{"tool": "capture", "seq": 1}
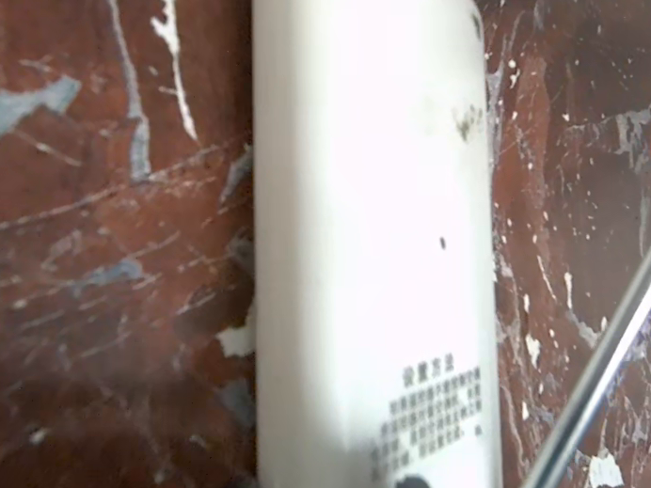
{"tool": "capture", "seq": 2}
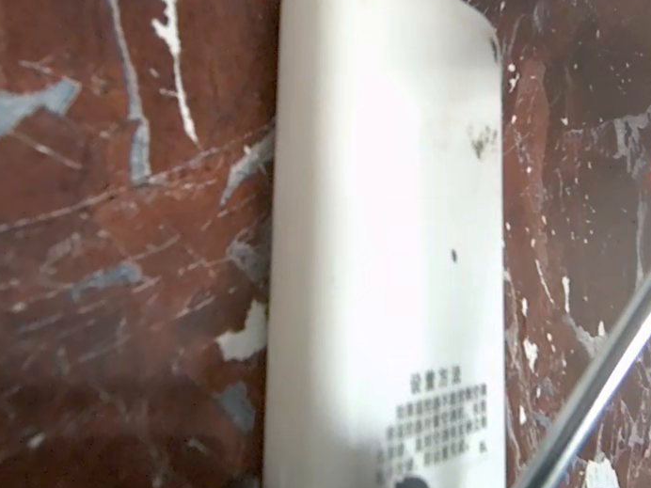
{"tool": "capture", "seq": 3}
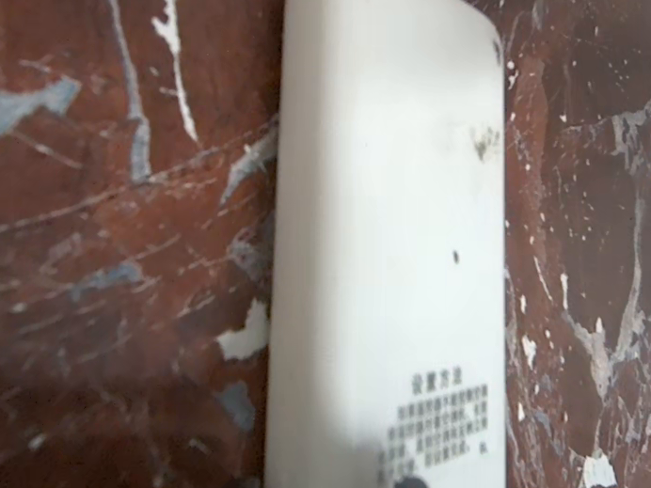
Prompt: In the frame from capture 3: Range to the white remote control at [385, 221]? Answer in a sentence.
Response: The range from the camera to the white remote control at [385, 221] is 10.1 cm.

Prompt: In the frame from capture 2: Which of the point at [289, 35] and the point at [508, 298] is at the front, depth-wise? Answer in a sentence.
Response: Between the point at [289, 35] and the point at [508, 298], the one that comes first in depth is the point at [289, 35].

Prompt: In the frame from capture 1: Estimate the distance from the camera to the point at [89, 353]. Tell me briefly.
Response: The point at [89, 353] sits 8.6 cm from the camera.

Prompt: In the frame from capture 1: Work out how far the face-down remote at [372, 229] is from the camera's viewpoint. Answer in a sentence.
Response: The camera is separated from the face-down remote at [372, 229] by 9.9 cm.

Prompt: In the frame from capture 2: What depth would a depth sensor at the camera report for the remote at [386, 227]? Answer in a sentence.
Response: The z-distance from the camera to the remote at [386, 227] is 10.1 cm.

